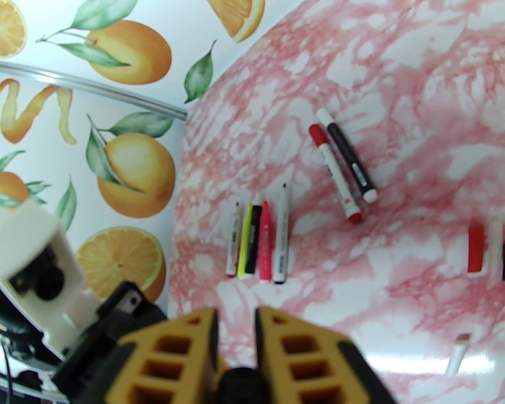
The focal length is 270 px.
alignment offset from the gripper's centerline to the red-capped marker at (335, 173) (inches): 4.3 to the right, 1.1 down
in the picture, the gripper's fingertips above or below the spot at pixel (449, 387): above
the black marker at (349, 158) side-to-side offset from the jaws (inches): 4.8 to the right
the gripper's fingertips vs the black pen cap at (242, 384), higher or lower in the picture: higher
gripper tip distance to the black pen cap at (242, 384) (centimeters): 3.6
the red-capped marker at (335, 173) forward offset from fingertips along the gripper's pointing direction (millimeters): 201
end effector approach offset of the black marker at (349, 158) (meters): 0.199
